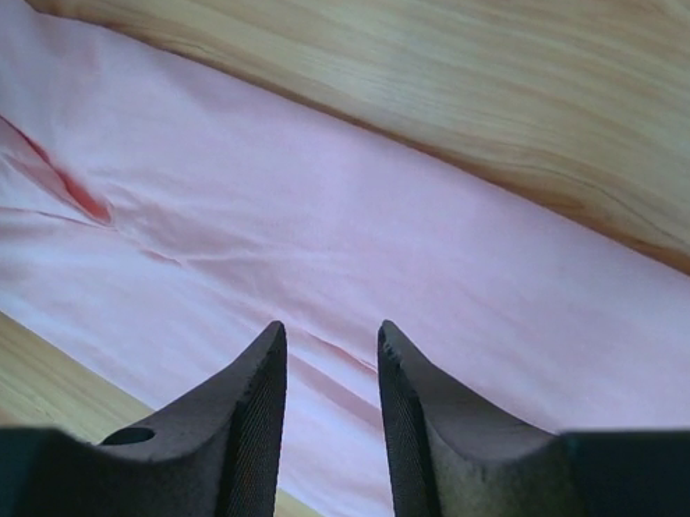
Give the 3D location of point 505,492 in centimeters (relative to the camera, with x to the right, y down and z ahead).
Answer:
(1.4, 2.1, 4.7)

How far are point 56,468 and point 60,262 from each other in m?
0.332

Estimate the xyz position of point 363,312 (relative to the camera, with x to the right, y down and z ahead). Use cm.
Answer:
(0.9, 2.6, 25.8)

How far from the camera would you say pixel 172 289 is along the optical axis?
0.301 m

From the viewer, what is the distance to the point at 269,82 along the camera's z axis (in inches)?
9.40

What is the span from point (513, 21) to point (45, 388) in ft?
1.290

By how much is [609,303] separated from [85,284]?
0.287 metres

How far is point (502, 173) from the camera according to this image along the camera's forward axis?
0.213 m

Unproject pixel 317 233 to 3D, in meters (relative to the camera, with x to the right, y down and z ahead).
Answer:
(-0.013, -0.012, 0.253)

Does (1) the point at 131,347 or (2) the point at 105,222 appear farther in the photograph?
(1) the point at 131,347

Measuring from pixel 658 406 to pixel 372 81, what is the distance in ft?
0.576

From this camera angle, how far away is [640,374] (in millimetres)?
217

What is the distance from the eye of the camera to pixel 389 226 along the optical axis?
0.237 m

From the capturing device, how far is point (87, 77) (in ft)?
0.836

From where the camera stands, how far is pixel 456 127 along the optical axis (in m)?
0.213

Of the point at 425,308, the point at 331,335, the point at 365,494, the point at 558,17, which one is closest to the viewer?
the point at 558,17

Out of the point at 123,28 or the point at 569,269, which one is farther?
the point at 123,28

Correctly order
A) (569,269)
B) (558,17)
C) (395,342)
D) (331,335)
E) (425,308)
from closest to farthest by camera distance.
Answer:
(395,342)
(558,17)
(569,269)
(425,308)
(331,335)

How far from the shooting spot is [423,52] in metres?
0.209

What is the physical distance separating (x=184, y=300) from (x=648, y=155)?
0.233 metres

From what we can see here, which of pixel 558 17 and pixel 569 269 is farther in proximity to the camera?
pixel 569 269

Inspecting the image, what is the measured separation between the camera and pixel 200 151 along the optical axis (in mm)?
251

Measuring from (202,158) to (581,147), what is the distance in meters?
0.163
